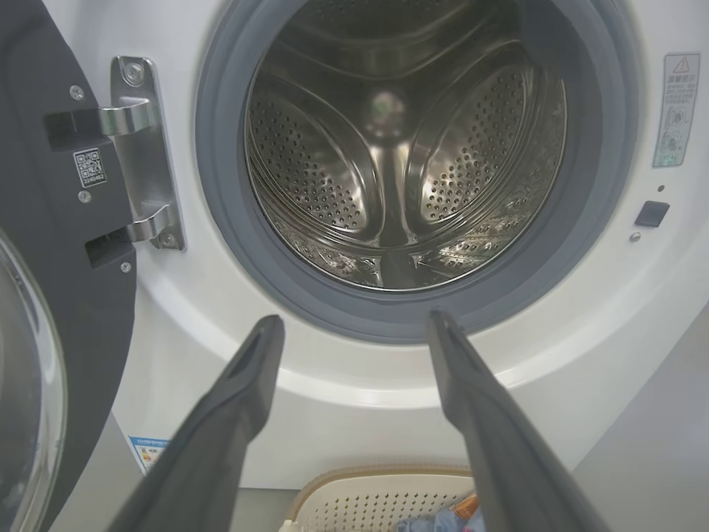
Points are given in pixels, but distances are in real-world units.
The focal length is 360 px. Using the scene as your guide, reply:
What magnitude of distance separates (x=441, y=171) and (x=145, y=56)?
0.429m

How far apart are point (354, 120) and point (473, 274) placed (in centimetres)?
30.1

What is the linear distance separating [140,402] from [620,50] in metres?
0.486

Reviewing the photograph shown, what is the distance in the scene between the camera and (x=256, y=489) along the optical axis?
484mm

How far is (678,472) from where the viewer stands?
0.555 m

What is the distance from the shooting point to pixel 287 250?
0.332m

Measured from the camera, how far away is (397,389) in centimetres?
38.5

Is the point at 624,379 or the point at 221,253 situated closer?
the point at 221,253

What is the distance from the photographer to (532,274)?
31.4 centimetres

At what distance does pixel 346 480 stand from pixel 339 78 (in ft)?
1.613

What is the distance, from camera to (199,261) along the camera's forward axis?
294 millimetres

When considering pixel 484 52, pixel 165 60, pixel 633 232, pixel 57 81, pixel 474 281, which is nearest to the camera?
pixel 57 81

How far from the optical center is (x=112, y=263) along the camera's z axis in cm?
22.6

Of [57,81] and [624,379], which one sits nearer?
[57,81]

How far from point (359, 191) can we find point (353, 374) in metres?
0.314

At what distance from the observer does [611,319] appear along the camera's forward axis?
323 mm

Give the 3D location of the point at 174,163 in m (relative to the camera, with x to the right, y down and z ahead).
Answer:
(-0.121, -0.069, 0.247)

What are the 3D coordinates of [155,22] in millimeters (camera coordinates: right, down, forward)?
(-112, -137, 200)

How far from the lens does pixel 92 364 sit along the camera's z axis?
23.0 cm

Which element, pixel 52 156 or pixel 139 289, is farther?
pixel 139 289

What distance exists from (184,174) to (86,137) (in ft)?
0.202

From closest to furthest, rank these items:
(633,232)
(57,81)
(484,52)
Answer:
(57,81), (633,232), (484,52)

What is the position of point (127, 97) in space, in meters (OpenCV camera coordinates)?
(-0.136, -0.101, 0.216)
